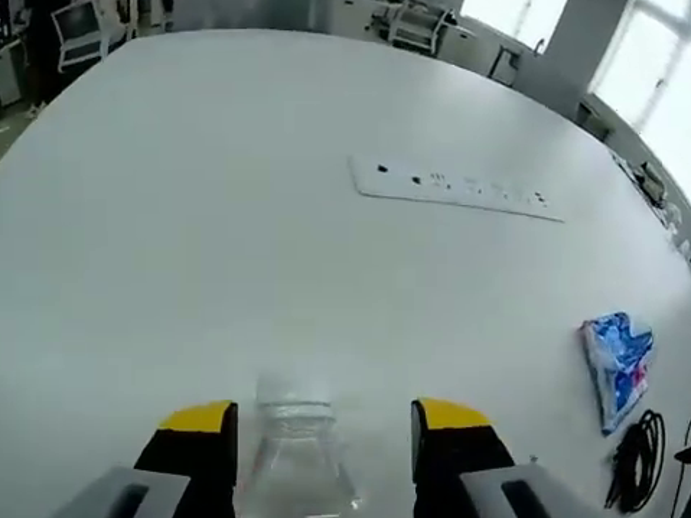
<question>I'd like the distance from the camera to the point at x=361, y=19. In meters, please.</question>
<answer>2.188</answer>
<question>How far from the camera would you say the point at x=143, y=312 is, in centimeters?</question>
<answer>14.5</answer>
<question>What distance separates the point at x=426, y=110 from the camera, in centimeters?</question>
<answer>39.3</answer>
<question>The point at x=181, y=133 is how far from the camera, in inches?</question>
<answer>9.7</answer>
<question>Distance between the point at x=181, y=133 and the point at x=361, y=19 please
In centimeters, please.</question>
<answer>288.0</answer>
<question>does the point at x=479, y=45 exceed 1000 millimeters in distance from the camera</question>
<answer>Yes</answer>
